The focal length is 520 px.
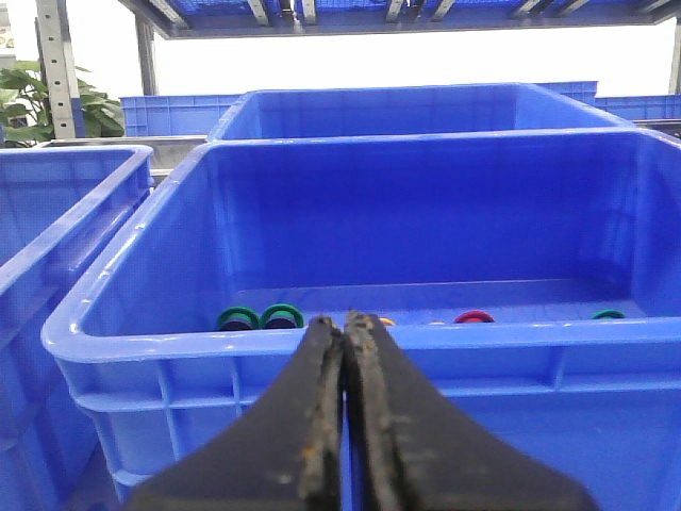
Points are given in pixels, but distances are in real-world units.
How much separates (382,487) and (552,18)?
2313 mm

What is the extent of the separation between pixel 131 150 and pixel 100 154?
0.031 meters

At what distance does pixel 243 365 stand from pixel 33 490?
0.173m

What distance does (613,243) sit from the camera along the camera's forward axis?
1.749ft

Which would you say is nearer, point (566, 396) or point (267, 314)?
point (566, 396)

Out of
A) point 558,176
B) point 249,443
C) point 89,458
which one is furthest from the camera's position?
point 558,176

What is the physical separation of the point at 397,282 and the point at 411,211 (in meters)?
0.082

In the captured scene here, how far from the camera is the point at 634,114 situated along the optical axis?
6.218 feet

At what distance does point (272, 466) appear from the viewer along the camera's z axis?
6.1cm

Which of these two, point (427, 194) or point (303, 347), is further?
point (427, 194)

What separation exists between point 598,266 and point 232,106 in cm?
47.8

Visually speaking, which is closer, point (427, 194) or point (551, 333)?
point (551, 333)

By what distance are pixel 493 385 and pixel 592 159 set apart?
0.357 metres

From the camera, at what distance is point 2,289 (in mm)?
257

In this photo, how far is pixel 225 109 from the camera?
1503 millimetres

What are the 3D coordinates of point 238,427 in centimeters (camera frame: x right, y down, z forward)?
(-1.4, 2.7, 7.3)

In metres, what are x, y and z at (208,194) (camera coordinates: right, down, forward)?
(-0.119, -0.033, 0.467)

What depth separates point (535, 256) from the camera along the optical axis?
1.789 feet

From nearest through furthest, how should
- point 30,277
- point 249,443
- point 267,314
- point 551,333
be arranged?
point 249,443, point 551,333, point 30,277, point 267,314

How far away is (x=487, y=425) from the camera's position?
0.235 meters

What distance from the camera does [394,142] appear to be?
490 mm

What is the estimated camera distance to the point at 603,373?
220mm

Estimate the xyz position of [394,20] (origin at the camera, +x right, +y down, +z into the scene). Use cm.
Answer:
(20.5, -81.9, 203.8)
